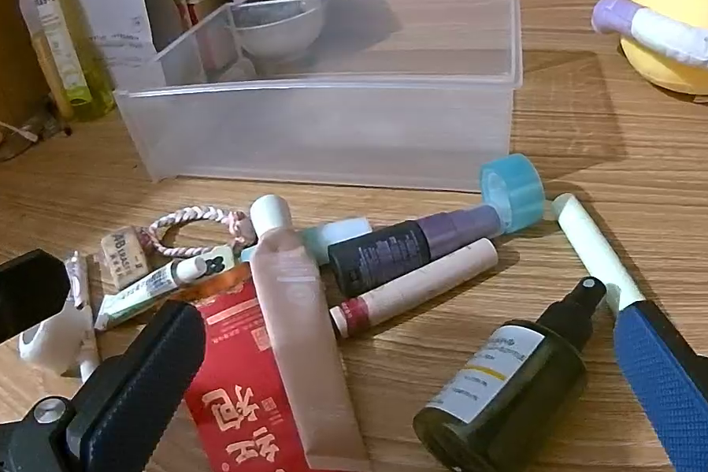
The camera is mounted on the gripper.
Width-wise, the blue tape roll seen at <511, 185> comes in at 0.029 m.
The camera's distance to the purple bottle seen at <362, 264> comes out to 0.215 m.
